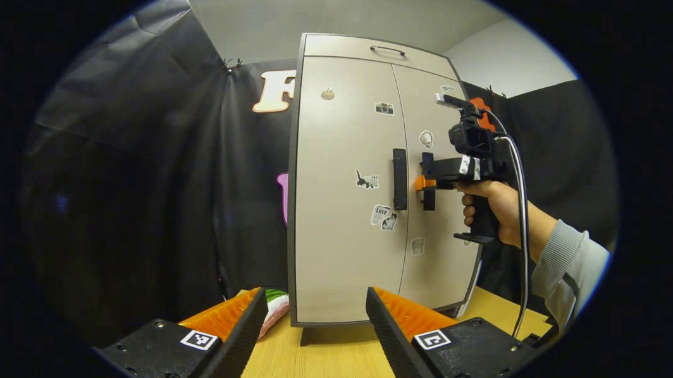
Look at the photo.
From where this photo was taken, how far away is the shoe cabinet near x=377, y=180 in m? Round it. Just the number.
Answer:
0.42
is the point at x=347, y=323 further away than 0.27 m from cam
Answer:
Yep.
What depth would a depth sensor at the camera report for the point at x=392, y=230 in m? Round it. Just the number.
Answer:
0.42
What's the distance to the point at x=157, y=248 from the camera position in m? Round it. Just the number.
Answer:
0.42
Seen from the camera, which is farther off, the point at x=265, y=207 or the point at x=305, y=214?
Answer:
point at x=265, y=207
Looking at this photo, what's the depth of the point at x=217, y=194 in m? Round it. Just the number.
Answer:
0.78
Please verify whether the lens is less than 0.2 m from the point at x=362, y=297.
Answer:
Nope.
